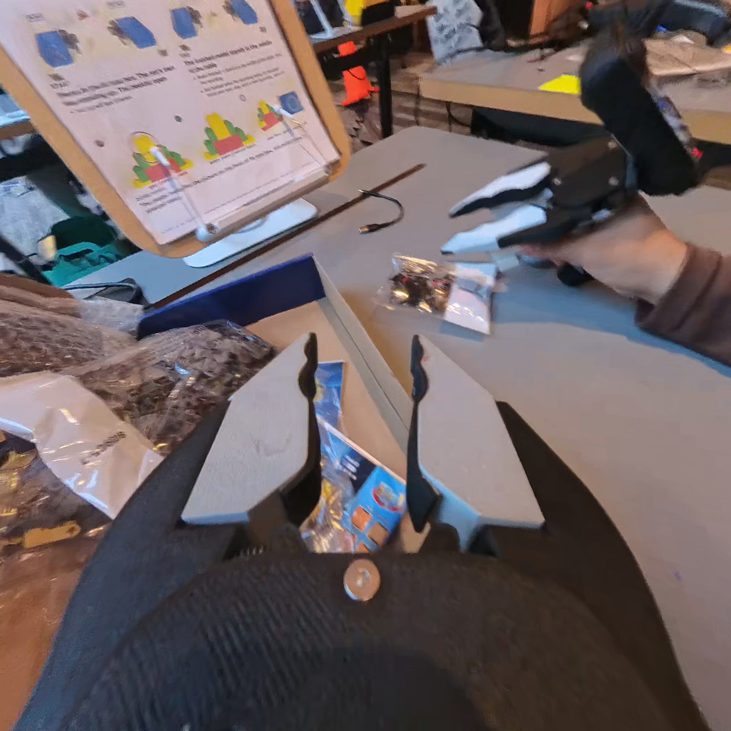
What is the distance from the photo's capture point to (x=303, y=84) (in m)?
0.420

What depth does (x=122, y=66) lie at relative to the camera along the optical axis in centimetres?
31.5

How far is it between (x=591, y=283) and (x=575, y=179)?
0.448 ft

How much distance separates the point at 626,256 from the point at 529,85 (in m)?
0.489

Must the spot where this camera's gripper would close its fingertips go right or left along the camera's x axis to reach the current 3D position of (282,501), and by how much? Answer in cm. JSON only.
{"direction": "left", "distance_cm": 1.8}

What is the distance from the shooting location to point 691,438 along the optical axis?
0.777 feet

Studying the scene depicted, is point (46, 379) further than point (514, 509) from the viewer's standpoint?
Yes

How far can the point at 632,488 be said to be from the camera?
221 millimetres

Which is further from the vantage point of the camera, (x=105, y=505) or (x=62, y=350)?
(x=62, y=350)

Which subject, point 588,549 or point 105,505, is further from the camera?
point 105,505

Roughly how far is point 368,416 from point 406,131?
2.406 feet

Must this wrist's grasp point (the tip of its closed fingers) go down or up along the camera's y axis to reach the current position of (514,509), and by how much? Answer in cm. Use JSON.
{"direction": "down", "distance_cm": 4.5}

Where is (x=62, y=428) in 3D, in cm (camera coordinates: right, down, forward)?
(-17.6, 3.6, 17.7)

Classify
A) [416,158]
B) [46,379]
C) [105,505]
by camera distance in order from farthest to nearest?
[416,158] → [46,379] → [105,505]

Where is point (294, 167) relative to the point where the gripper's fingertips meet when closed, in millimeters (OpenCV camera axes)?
(-97, -257, 269)

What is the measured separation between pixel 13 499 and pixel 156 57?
436 mm

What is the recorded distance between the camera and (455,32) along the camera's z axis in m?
2.468

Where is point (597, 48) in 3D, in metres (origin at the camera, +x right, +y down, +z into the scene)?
(0.146, -0.199, 0.192)

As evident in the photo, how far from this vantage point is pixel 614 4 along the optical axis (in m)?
0.651

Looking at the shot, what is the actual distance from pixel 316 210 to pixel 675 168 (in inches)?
17.43

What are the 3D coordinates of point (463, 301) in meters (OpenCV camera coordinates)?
(0.110, -0.072, 0.343)

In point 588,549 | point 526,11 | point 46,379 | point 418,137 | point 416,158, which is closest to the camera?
point 588,549

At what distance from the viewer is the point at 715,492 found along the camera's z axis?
0.213 m

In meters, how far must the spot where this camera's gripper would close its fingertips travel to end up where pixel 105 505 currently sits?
0.172

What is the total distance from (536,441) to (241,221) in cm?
42.3

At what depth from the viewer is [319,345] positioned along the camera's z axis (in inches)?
13.05

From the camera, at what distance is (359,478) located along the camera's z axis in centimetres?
23.3
